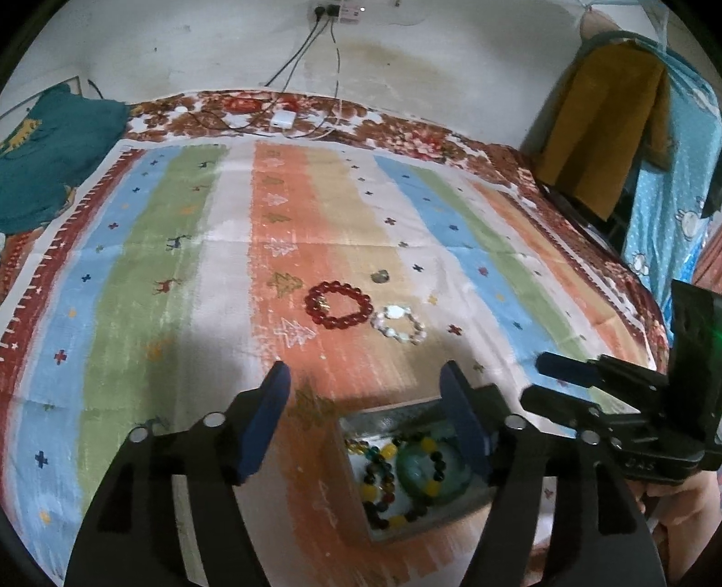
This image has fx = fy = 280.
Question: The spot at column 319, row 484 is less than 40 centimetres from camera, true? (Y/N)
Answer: Y.

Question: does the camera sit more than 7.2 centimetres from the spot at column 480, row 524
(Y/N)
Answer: Y.

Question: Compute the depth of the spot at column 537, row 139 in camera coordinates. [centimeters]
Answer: Approx. 113.0 centimetres.

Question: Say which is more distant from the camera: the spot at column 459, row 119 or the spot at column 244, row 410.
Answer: The spot at column 459, row 119.

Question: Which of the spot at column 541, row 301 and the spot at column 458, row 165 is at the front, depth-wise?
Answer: The spot at column 541, row 301.

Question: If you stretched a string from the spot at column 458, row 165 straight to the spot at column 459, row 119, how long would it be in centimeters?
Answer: Approx. 32.2 centimetres.

